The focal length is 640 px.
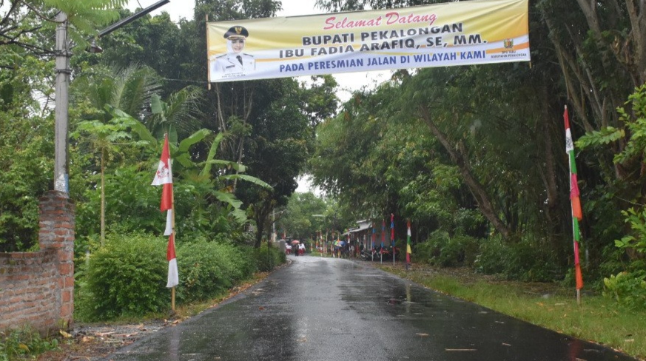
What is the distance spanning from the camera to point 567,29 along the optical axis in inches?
507

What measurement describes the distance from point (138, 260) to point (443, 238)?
22909mm

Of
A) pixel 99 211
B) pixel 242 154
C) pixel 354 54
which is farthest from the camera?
pixel 242 154

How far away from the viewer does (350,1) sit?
15.9m

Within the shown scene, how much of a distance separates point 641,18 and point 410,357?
7.37m

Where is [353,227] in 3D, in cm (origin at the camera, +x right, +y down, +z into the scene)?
(325, 503, 6845)

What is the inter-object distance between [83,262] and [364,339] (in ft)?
31.9

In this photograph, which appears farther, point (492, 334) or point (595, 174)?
point (595, 174)

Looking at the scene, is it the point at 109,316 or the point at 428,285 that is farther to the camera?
the point at 428,285

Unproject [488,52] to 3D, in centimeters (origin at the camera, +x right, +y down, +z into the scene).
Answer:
(291, -225, 1127)

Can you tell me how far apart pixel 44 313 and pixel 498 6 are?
8.76 meters

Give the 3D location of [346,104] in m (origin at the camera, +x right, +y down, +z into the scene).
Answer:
(0.79, -2.51, 21.24)

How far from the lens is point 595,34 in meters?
11.6

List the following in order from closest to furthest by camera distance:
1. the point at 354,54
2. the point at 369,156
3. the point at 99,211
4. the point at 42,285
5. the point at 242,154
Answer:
the point at 42,285, the point at 354,54, the point at 99,211, the point at 242,154, the point at 369,156

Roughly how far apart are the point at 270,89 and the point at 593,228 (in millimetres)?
13684

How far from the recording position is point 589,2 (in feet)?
39.5

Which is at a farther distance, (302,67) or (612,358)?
(302,67)

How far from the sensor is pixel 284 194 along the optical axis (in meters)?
29.0

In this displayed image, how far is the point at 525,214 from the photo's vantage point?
69.7ft

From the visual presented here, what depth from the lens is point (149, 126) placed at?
1996cm

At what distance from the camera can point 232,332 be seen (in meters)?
9.28

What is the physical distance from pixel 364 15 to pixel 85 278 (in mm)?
7615

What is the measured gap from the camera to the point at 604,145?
45.0ft
